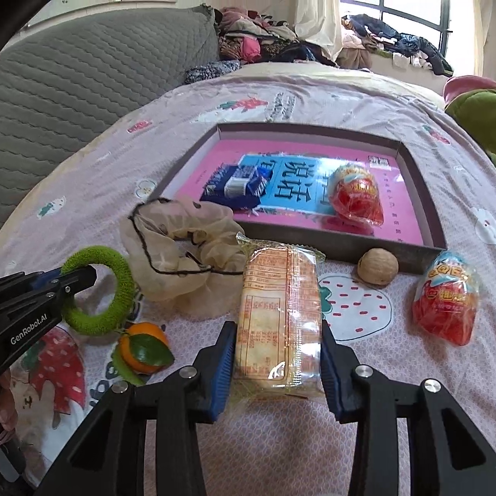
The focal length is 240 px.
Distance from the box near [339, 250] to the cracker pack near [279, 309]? 10.3 centimetres.
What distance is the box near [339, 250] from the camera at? 18.8 centimetres.
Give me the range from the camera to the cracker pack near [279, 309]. 10.5 centimetres.
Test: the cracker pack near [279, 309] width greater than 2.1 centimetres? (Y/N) Y.
